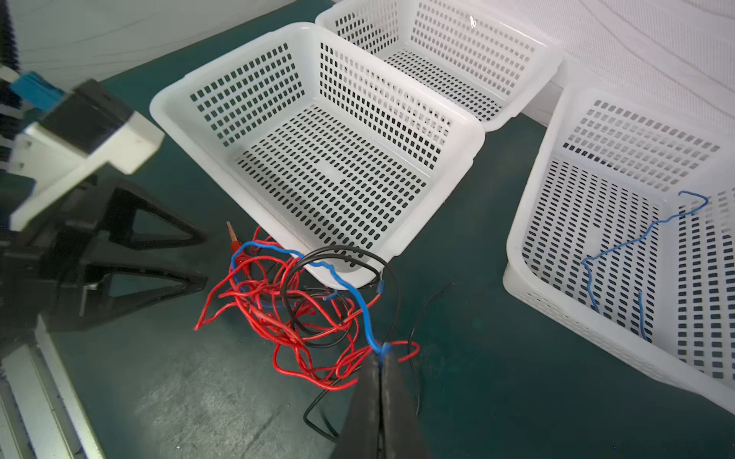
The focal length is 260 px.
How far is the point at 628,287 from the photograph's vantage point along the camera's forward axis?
0.34 m

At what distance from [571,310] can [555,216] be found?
205mm

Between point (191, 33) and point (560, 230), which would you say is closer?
point (560, 230)

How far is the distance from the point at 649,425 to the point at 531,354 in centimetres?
12.9

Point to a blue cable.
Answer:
[365,313]

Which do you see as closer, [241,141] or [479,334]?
[479,334]

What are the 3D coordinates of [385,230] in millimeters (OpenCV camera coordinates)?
(8, 12, 362)

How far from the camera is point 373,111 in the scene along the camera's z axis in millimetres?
410

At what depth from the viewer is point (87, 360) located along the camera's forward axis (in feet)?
0.90

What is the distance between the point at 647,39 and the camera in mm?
356

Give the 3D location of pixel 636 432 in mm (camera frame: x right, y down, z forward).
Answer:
(270, 210, 272)

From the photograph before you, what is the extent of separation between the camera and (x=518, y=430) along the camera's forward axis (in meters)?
0.27

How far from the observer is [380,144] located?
0.43 m

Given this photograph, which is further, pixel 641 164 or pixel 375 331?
pixel 641 164

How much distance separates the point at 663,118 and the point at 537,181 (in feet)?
0.85

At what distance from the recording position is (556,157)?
0.45m

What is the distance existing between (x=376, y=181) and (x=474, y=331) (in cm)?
23.4

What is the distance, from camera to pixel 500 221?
0.39 meters
